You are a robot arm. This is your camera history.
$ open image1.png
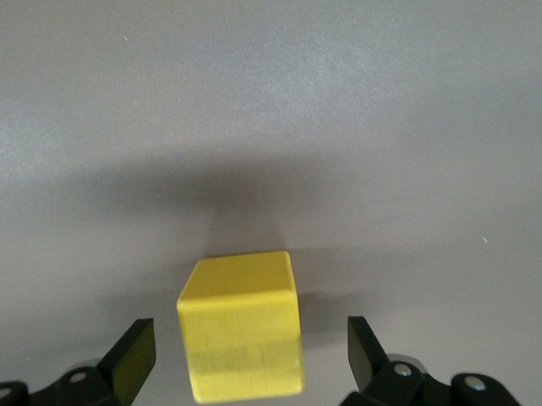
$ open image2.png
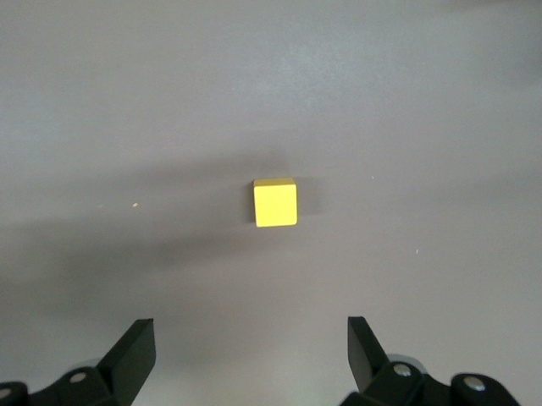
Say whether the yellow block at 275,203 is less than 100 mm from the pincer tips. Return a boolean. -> False
